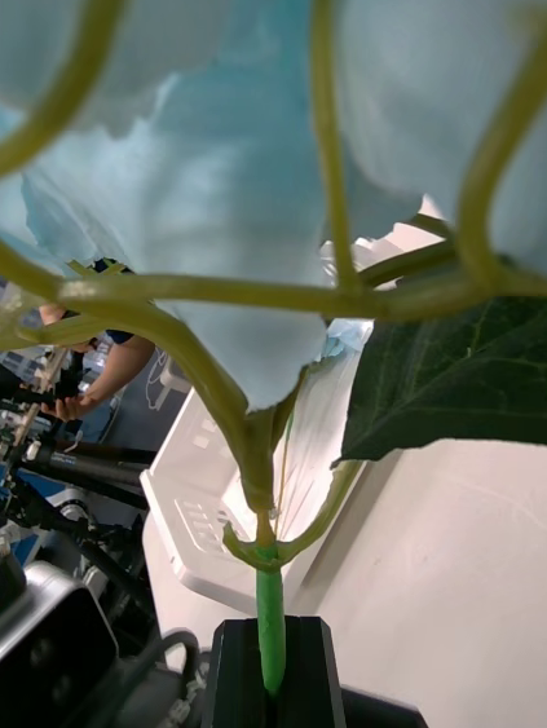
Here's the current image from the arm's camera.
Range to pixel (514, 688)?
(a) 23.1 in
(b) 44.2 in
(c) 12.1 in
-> c
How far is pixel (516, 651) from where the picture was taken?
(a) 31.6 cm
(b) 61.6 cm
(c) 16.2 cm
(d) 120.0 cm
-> a
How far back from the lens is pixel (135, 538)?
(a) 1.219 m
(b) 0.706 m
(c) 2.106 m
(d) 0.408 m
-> a
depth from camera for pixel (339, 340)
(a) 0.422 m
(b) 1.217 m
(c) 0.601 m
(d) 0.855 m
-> c
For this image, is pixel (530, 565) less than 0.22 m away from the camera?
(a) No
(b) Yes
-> a
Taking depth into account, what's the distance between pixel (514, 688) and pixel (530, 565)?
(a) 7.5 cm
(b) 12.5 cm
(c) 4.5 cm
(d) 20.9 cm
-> a
